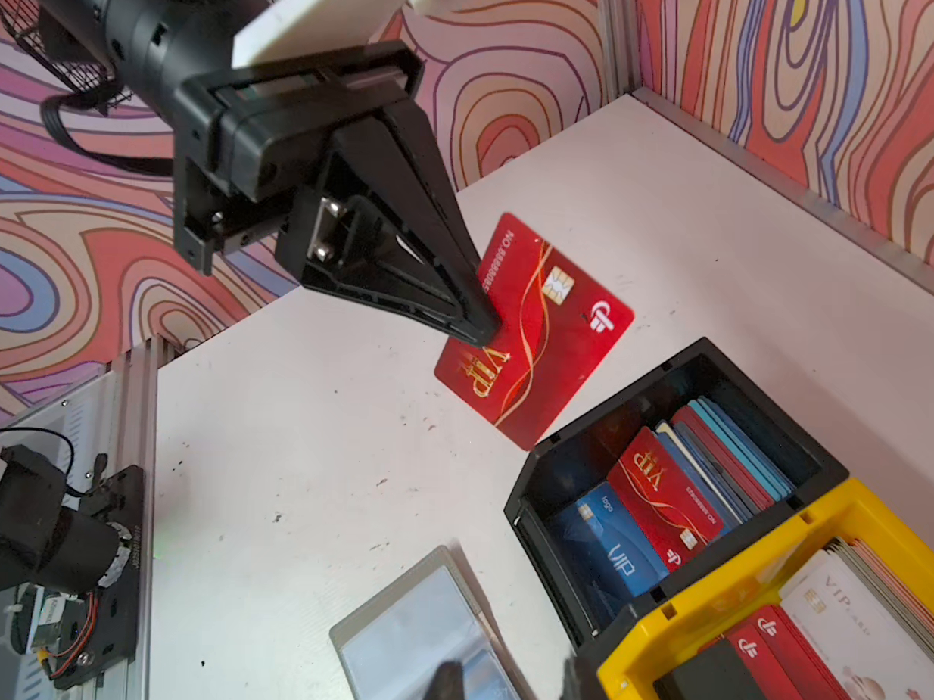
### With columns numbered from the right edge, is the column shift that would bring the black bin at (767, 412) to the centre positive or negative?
Positive

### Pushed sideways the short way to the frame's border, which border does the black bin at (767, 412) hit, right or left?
Right

